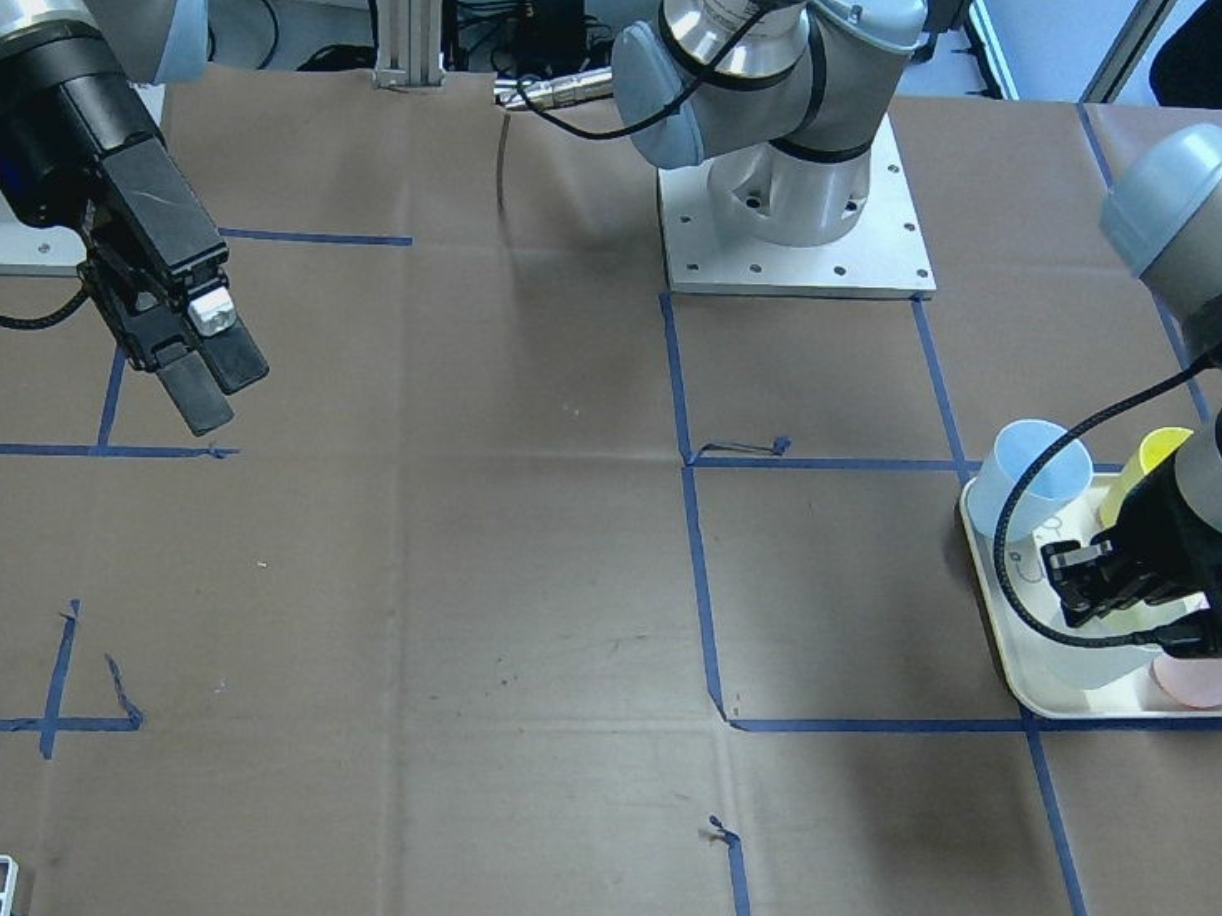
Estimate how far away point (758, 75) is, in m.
0.875
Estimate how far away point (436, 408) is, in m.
0.994
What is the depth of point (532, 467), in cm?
97.4
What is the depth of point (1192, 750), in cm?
87.1
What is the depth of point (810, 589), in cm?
92.7
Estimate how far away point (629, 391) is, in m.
1.022
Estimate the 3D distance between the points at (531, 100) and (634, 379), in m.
0.328
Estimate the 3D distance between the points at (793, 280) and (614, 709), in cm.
46.9
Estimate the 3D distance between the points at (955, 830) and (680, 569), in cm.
27.8
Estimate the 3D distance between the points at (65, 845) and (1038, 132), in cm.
115.8
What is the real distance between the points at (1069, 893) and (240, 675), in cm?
61.4
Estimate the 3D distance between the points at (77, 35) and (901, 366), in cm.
77.3
